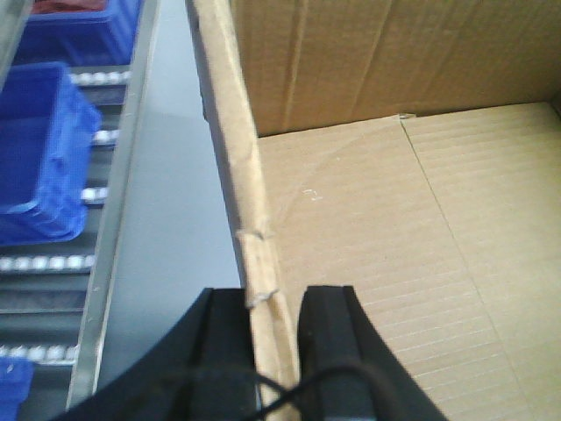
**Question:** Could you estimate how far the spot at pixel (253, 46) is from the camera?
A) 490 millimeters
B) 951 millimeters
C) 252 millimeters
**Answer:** C) 252 millimeters

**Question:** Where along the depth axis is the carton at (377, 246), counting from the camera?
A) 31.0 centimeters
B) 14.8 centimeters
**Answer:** A) 31.0 centimeters

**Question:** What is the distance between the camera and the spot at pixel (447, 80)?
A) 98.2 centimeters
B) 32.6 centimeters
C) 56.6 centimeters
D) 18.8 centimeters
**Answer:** B) 32.6 centimeters

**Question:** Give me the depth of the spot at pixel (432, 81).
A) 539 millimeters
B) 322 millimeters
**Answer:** B) 322 millimeters

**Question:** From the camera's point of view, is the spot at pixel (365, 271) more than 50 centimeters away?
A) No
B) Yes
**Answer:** A) No

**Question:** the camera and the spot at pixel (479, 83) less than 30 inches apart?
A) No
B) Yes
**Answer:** B) Yes

